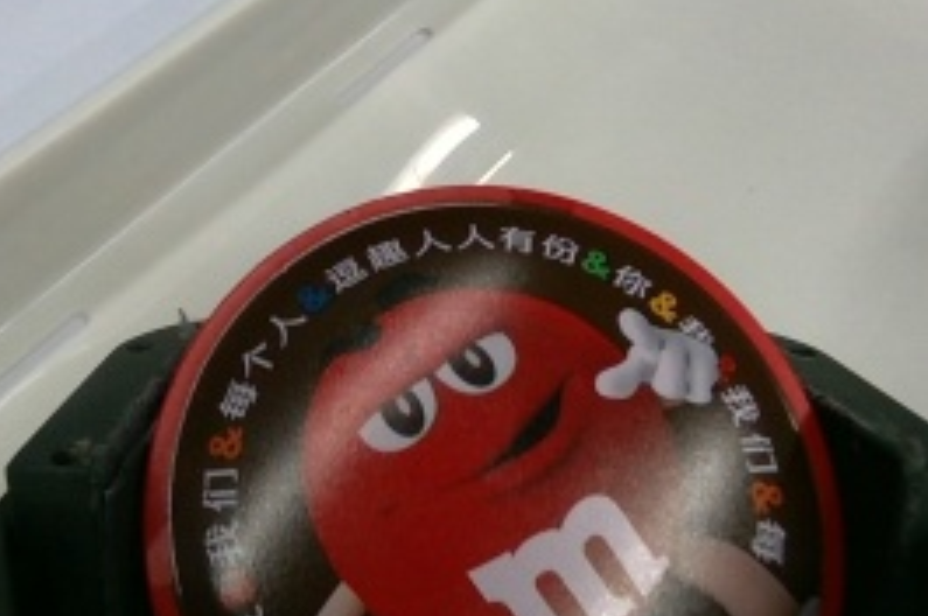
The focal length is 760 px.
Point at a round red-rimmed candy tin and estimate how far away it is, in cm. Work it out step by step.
Pixel: (492, 526)
Endpoints: (151, 467), (823, 462)
Span in the image = sqrt((823 - 151)^2 + (467 - 462)^2) = 672 px
True span: about 6.4 cm
Depth = focal length * true span / span in the image = 760 * 6.4 / 672 = 7.2 cm
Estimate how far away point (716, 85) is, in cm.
20.2
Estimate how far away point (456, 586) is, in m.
0.067
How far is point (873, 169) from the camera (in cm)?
19.2
